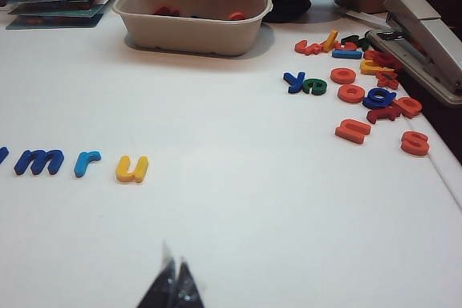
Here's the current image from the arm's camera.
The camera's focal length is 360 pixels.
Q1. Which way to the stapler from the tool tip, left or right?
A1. Right.

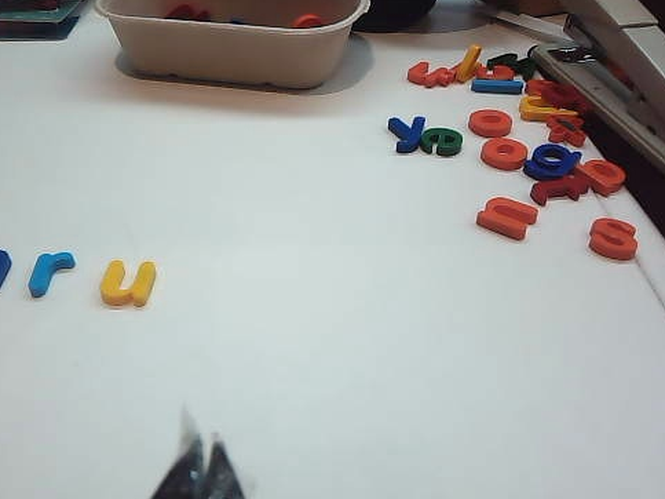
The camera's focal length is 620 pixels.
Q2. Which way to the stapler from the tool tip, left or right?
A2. Right.

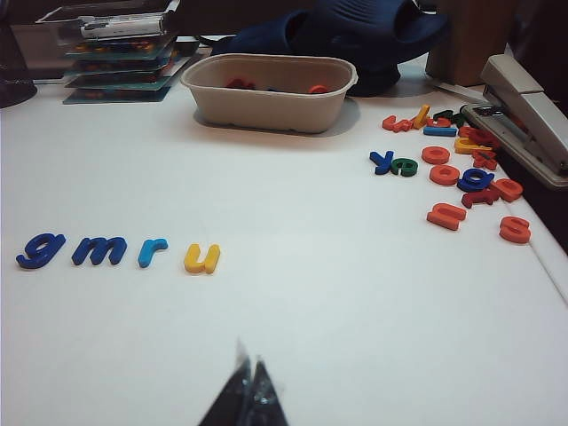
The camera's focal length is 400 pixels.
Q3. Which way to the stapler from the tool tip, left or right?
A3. Right.

